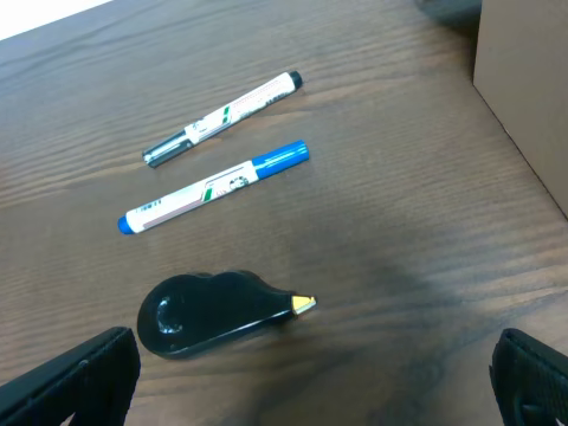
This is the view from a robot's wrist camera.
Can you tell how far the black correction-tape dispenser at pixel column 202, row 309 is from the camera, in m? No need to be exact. 0.20
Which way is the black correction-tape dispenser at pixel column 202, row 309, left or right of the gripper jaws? left
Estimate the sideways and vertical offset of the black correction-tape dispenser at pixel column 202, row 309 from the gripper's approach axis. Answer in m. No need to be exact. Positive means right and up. (-0.06, -0.06)
